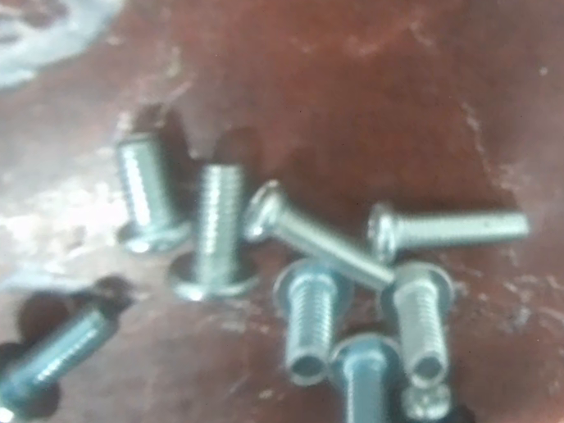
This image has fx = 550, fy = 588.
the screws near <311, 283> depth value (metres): 0.084
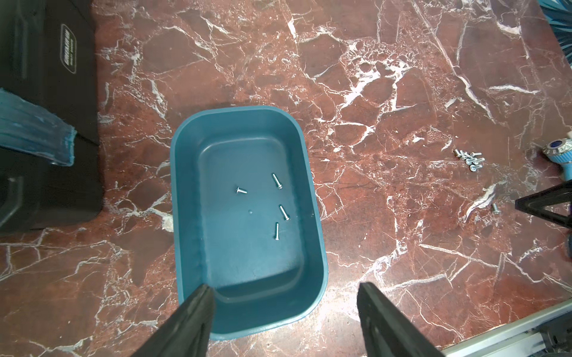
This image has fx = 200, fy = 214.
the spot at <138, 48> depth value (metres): 0.328
